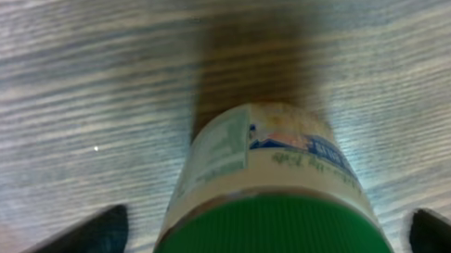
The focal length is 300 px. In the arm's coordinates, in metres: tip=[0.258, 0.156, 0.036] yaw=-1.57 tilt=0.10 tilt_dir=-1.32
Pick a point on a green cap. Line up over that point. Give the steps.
Green cap: pixel (274, 238)
Spot straight below the gripper: (262, 151)
Error right in the picture ≈ -0.002 m
Error up in the picture ≈ 0.022 m (measured parallel to the ground, though from here the point appears below the landing spot)
Picture right, in the arm's axes = (cos(yaw), sin(yaw)) = (cos(-1.57), sin(-1.57)) = (0.001, -1.000)
Picture up, in the arm's axes = (-sin(yaw), cos(yaw)) = (1.000, 0.001)
Move = error right × picture right + error up × picture up = -0.002 × (0.001, -1.000) + 0.022 × (1.000, 0.001) = (0.022, 0.002) m
New position = tip + move = (0.258, 0.156) + (0.022, 0.002) = (0.280, 0.158) m
Length of the move = √(0.022² + 0.002²) = 0.022 m
Lined up before moving (within 0.02 m)? 0.022 ≥ 0.02, so no
